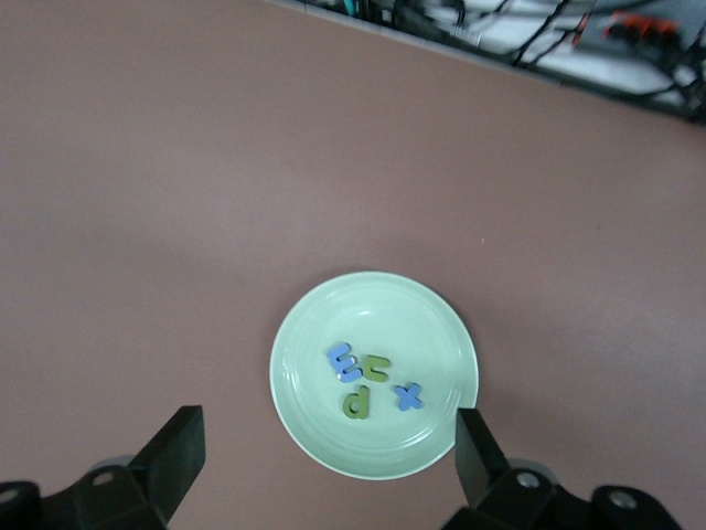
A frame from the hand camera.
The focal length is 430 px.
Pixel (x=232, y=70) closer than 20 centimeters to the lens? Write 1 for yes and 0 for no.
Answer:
0
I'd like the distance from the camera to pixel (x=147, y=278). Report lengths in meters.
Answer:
0.462 meters
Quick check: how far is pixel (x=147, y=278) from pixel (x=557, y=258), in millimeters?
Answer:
426 millimeters
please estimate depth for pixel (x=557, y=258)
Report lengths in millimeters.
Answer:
416 millimeters
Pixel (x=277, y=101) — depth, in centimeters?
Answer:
44.9 centimeters
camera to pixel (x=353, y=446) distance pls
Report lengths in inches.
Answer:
16.9 inches
